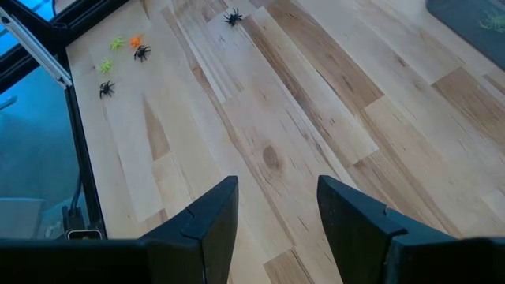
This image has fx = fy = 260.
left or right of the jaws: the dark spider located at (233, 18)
Left

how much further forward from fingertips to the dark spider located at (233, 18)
0.355 m

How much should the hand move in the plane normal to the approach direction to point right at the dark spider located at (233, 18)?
0.048 m left, 0.097 m up

